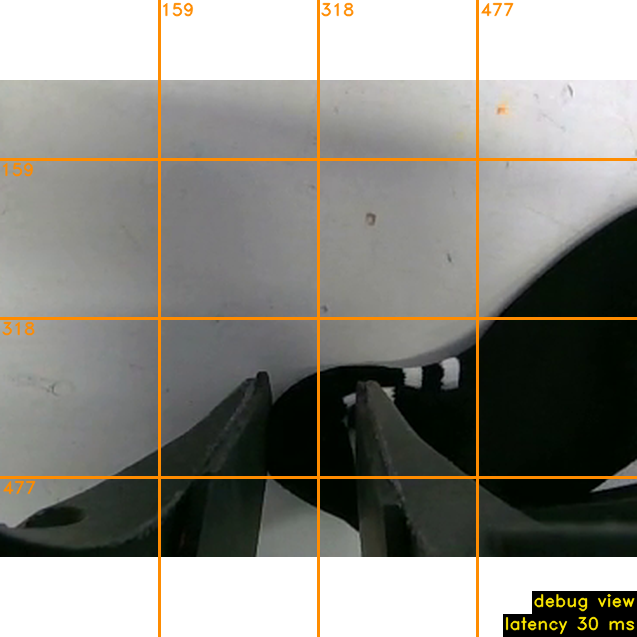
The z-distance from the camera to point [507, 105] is 16.2 cm.
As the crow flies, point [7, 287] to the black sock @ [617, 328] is 15.8 cm.
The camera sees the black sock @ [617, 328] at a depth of 19.3 cm.
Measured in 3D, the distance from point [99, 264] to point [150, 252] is 1.0 cm.
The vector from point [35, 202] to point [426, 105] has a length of 8.5 cm.
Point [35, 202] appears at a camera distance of 12.3 cm.
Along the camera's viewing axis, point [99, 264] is 13.1 cm out.
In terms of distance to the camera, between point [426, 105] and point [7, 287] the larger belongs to point [426, 105].
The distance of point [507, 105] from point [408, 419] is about 8.1 cm.
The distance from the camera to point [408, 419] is 17.1 cm.
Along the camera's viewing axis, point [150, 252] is 13.4 cm out.
